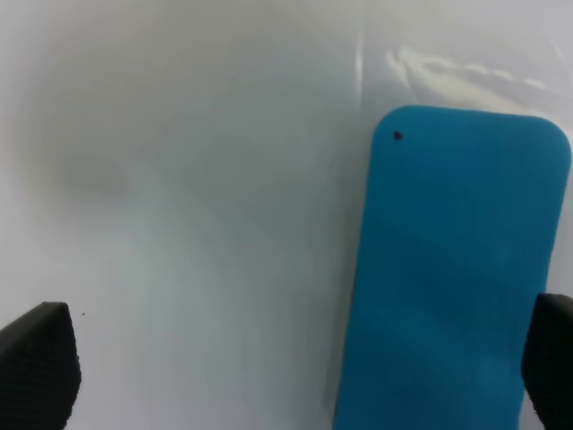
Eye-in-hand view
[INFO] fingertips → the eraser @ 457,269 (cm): 4.7
